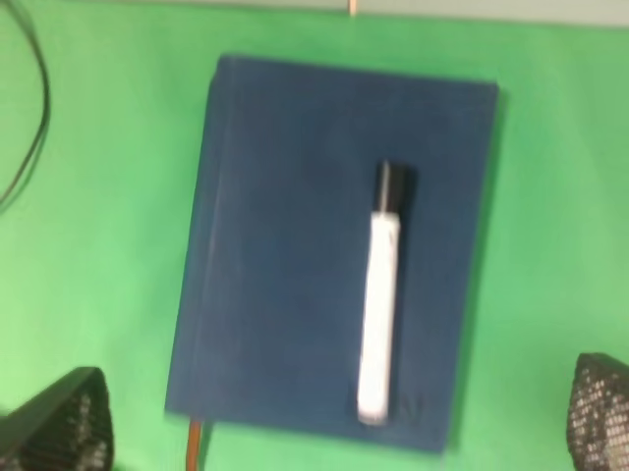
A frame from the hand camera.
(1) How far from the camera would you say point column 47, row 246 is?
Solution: I'd say 363 millimeters.
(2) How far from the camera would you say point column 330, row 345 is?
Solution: I'd say 333 millimeters.
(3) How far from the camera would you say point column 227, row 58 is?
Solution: I'd say 341 millimeters.
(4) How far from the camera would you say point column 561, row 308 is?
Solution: I'd say 343 millimeters.
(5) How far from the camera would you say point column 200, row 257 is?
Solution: I'd say 341 millimeters.
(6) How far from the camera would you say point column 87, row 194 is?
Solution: I'd say 362 millimeters.
